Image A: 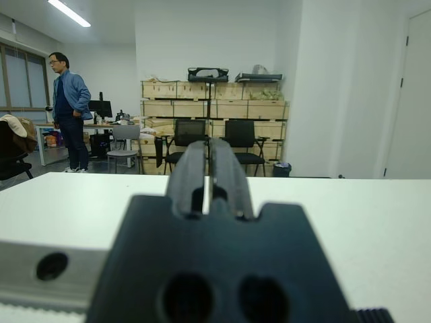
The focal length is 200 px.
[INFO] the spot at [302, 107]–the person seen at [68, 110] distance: 282 cm.
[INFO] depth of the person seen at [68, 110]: 236 cm.
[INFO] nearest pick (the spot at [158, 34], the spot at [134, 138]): The spot at [134, 138].
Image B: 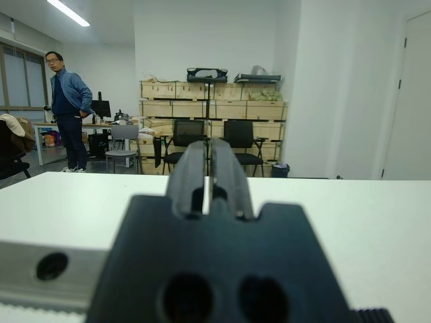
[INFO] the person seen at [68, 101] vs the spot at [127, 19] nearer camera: The person seen at [68, 101].
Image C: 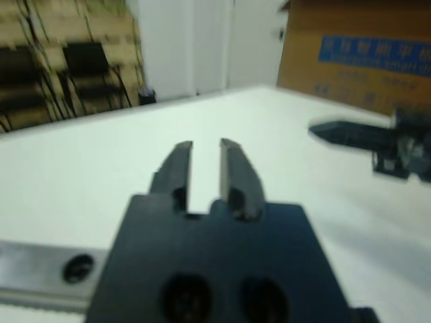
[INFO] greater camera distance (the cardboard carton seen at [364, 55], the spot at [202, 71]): The spot at [202, 71].
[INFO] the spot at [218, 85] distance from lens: 292 cm.
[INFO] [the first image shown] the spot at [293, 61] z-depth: 241 cm.
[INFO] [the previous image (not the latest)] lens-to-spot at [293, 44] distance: 239 cm.
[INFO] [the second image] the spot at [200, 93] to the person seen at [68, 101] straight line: 164 cm.
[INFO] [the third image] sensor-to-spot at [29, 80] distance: 183 cm.
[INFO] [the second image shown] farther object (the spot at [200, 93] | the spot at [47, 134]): The spot at [47, 134].
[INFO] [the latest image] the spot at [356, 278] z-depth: 19 cm.
